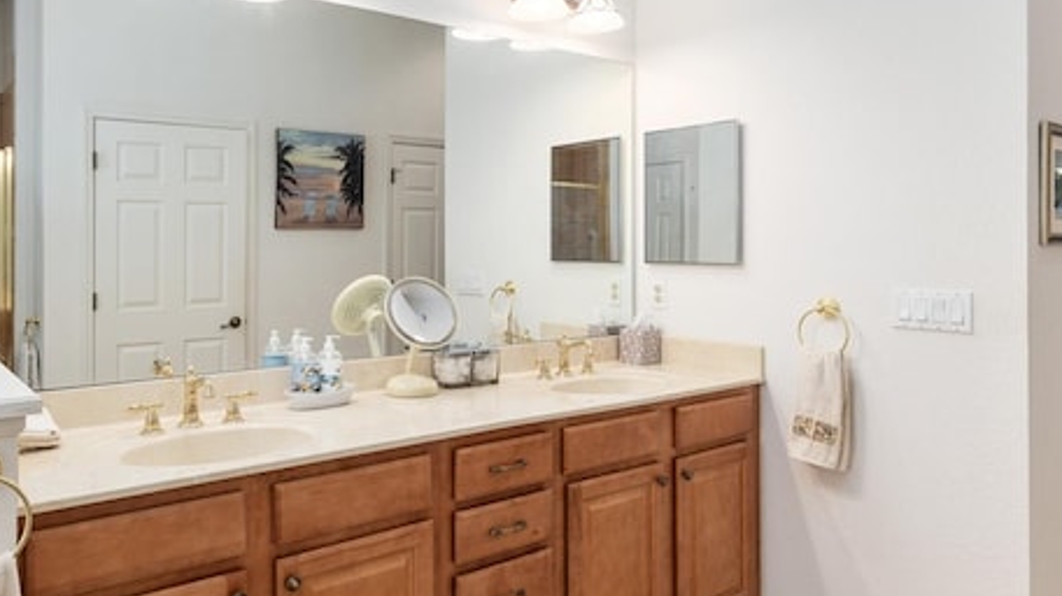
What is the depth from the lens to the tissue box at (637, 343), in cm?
295.5
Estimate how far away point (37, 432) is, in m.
1.707
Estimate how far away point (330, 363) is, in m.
2.217
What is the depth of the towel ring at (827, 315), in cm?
248.0
